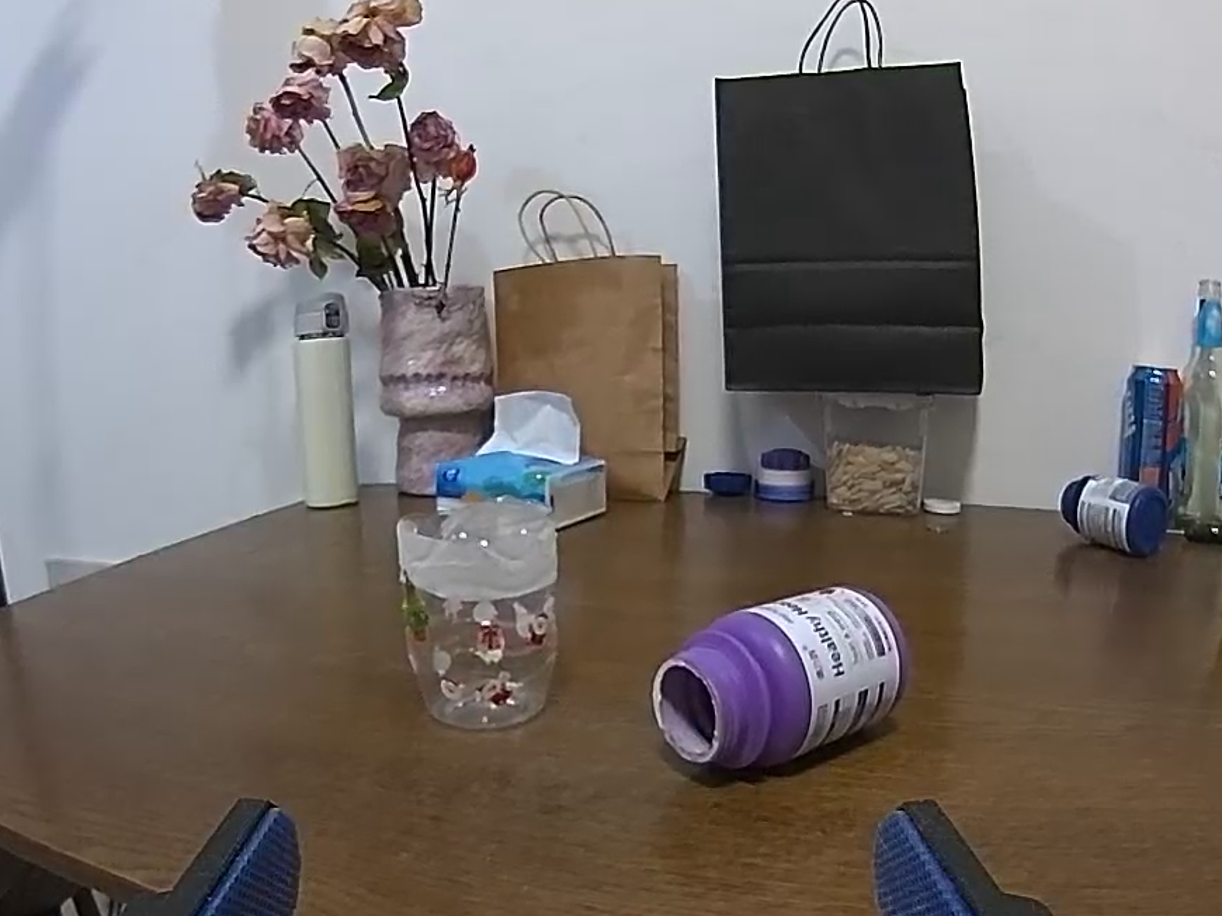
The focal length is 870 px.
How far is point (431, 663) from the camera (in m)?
0.374
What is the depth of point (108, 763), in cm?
33.8
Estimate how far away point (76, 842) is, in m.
0.275
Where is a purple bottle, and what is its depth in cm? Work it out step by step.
Pixel: (767, 684)
Edges: (750, 607), (810, 750)
Apparent size = sqrt((810 - 750)**2 + (750 - 607)**2) = 155 px
Physical size ~ 5.9 cm
Depth = focal length * physical size / apparent size = 870 * 5.9 / 155 = 33.1 cm
